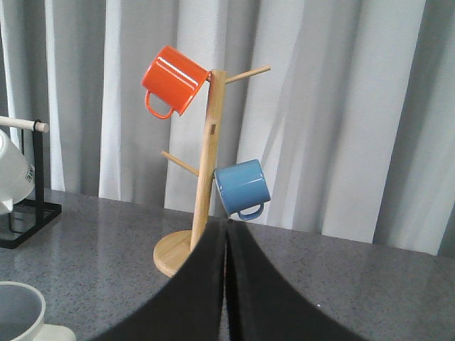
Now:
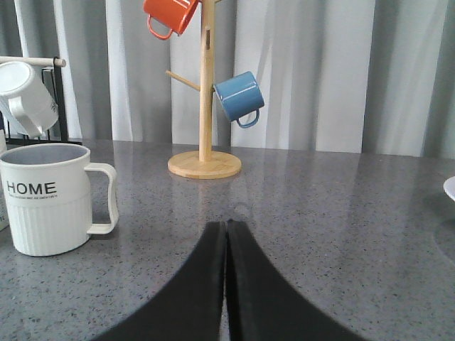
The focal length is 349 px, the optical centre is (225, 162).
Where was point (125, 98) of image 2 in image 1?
[116, 155]
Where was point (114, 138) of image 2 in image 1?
[101, 195]
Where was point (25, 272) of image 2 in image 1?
out of view
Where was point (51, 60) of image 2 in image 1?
[31, 123]
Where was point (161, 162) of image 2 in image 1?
[146, 244]
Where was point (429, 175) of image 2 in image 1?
[449, 292]
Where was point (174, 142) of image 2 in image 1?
[166, 206]
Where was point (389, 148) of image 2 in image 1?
[404, 241]
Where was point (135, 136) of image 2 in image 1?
[124, 193]
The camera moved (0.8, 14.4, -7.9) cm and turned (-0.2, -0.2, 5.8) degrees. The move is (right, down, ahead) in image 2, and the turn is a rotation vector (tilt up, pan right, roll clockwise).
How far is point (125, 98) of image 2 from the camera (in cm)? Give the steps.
Same point in image 1: (116, 155)
Lens distortion: small
With the camera's turn undone = (116, 155) rotated by (0.2, 0.2, -5.8) degrees = (117, 165)
Parallax in y = 165 − 98 = 67 px
Pixels from centre = 165 − 162 = 3 px
Depth = (focal length × move down − pixels from centre × move ahead) ÷ parallax = (349 × 14.4 − 3 × (-7.9)) ÷ 67 = (5025.6 − (-23.7)) ÷ 67 = 5049.3 ÷ 67 = 75.4 cm
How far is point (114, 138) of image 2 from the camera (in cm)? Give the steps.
Same point in image 1: (101, 195)
Lens distortion: small
With the camera's turn undone = (101, 195) rotated by (0.2, 0.2, -5.8) degrees = (106, 206)
Parallax in y = 206 − 138 = 68 px
Pixels from centre = 206 − 162 = 44 px
Depth = (focal length × move down − pixels from centre × move ahead) ÷ parallax = (349 × 14.4 − 44 × (-7.9)) ÷ 68 = (5025.6 − (-347.6)) ÷ 68 = 5373.2 ÷ 68 = 79.0 cm
